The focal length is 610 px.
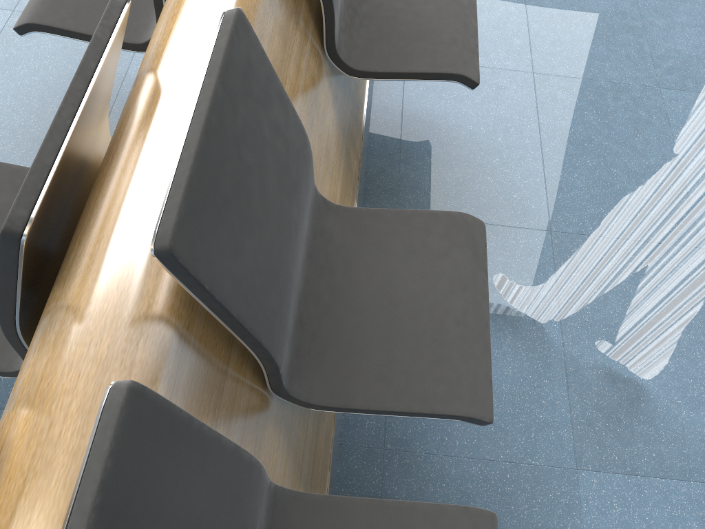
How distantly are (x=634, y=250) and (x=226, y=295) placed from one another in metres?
0.96

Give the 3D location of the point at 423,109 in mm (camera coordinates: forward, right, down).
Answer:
(2179, 252, -554)

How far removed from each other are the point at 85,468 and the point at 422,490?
1036mm

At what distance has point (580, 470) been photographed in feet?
5.07

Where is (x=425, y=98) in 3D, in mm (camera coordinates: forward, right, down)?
(2208, 265, -599)

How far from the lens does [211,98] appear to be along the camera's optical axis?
89 centimetres

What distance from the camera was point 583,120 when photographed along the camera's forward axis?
221 centimetres

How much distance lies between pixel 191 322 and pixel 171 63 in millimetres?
477

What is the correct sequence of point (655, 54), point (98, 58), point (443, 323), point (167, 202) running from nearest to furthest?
point (167, 202) → point (98, 58) → point (443, 323) → point (655, 54)

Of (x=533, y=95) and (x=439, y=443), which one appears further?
(x=533, y=95)

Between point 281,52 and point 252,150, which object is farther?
point 281,52

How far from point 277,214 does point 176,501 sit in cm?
51

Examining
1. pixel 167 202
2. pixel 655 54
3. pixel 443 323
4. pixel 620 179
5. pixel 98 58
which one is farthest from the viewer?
pixel 655 54

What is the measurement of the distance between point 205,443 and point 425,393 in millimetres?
529

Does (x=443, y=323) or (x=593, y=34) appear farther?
(x=593, y=34)

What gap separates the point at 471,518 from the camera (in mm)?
1075

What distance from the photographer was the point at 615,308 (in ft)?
5.92

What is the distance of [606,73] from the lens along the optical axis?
236 centimetres

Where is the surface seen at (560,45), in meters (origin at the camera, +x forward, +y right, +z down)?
(2.42, 0.82, -0.87)

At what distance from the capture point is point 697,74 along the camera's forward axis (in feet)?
7.87

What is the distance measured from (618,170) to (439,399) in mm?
1313

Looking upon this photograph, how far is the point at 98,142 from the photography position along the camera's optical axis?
4.02ft

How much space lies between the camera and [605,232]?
138cm
